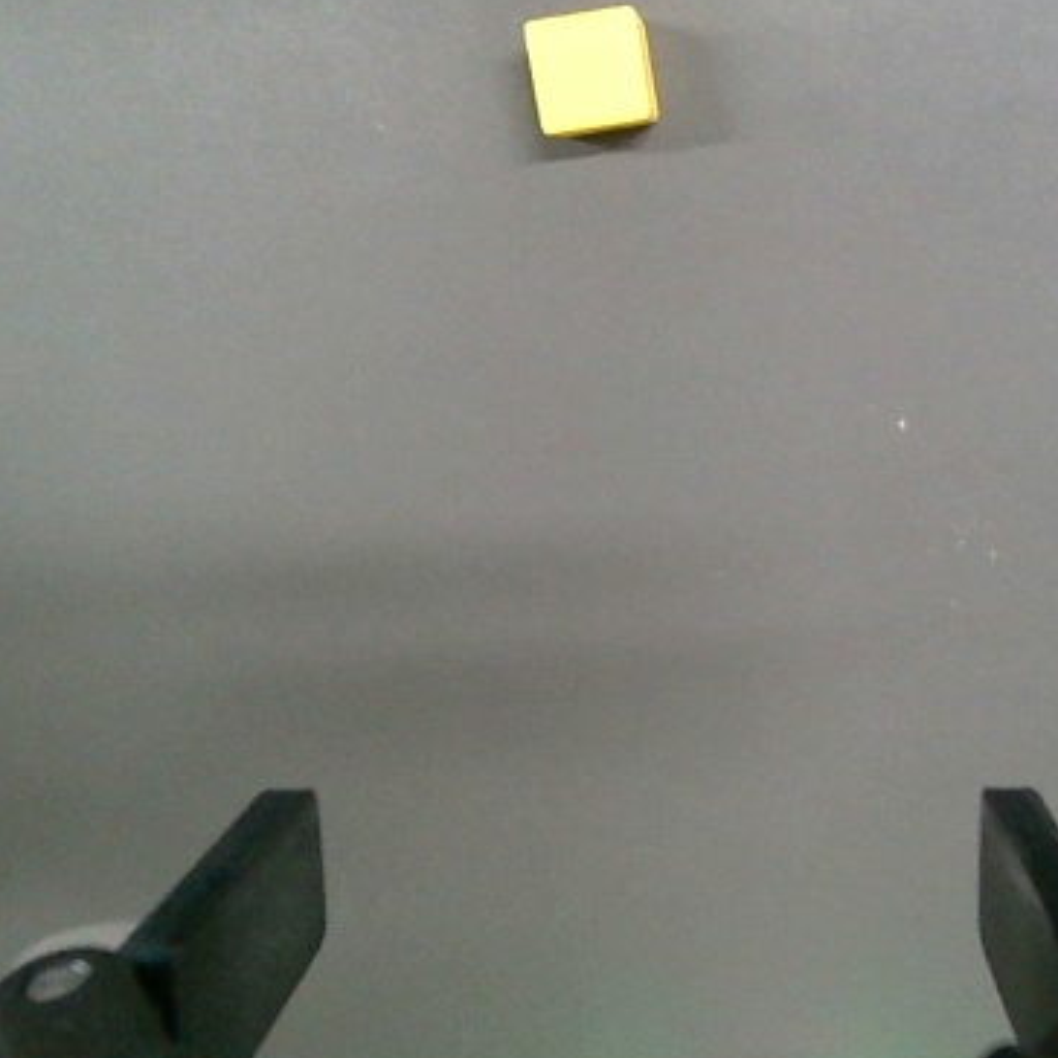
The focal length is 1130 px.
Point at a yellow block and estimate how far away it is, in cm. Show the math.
Position in the image: (588, 56)
Endpoints: (582, 14), (601, 132)
Apparent size = √((601 − 582)² + (132 − 14)²) = 120 px
True size ≈ 5.1 cm
Distance from the camera = focal length × true size / apparent size = 1130 × 5.1 / 120 = 48.0 cm
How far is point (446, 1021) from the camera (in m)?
0.67
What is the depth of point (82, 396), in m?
0.59
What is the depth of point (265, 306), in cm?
57.7
